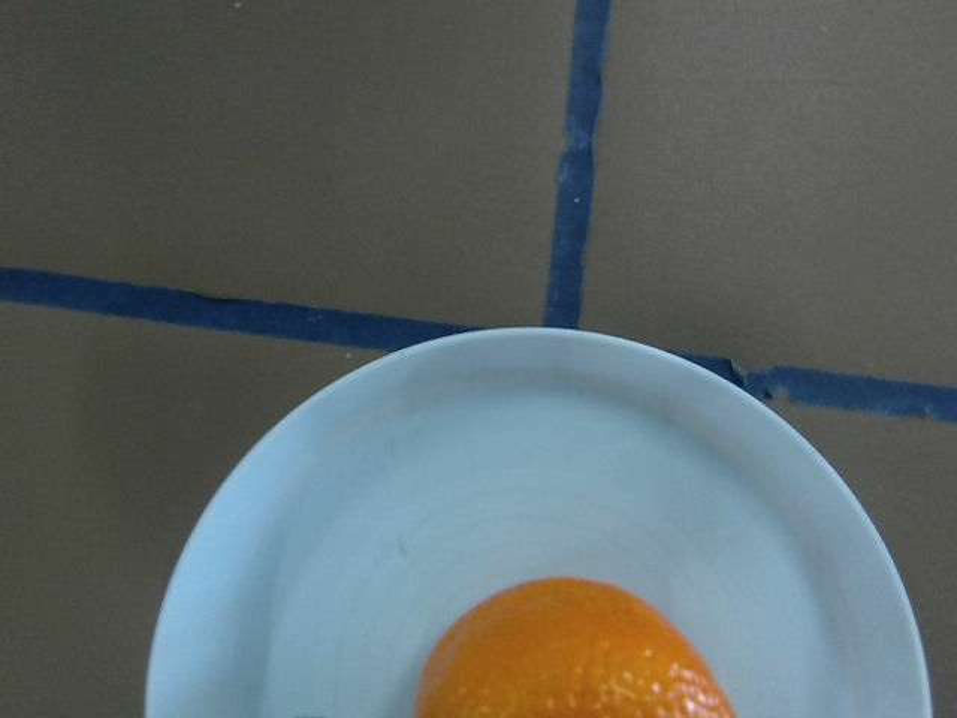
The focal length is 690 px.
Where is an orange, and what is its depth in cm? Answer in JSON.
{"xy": [554, 646], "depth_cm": 14.8}
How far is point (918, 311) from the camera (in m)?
0.187
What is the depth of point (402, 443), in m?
0.183
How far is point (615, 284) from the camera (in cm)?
19.0
